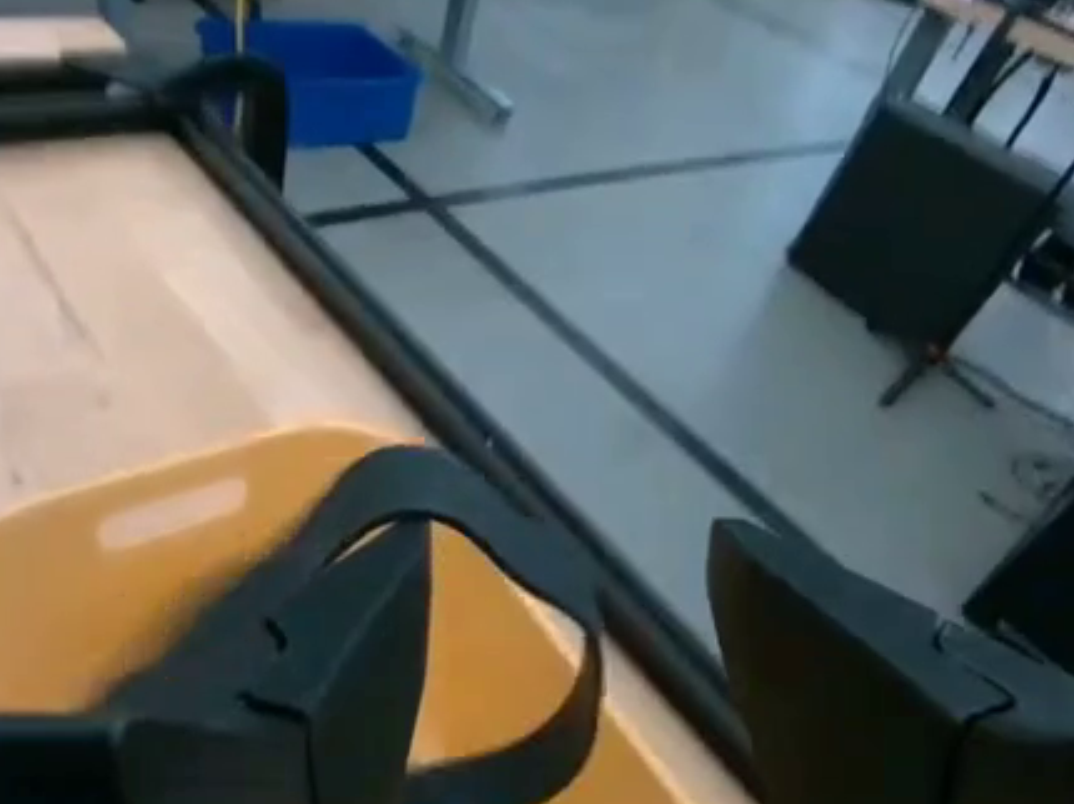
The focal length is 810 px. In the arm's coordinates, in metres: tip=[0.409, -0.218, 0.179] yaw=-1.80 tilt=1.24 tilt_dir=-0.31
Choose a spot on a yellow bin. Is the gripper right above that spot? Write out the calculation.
Yellow bin: pixel (53, 603)
Going straight down, the gripper lands: below the image
Offset right in the image: about -0.110 m
Offset up in the image: about 0.071 m
Image right, in the arm's axes = (cos(yaw), sin(yaw)) = (cos(-1.80), sin(-1.80)) = (-0.227, -0.974)
Image up, in the arm's axes = (-sin(yaw), cos(yaw)) = (0.974, -0.227)
Move = offset right * image right + offset up * image up = -0.110 * (-0.227, -0.974) + 0.071 * (0.974, -0.227) = (0.094, 0.091) m
Goal = tip + move = (0.409, -0.218) + (0.094, 0.091) = (0.503, -0.127) m
Distance to move = sqrt(0.094^2 + 0.091^2) = 0.131 m
Lined up (within 0.02 m)? 0.131 >= 0.02, so no
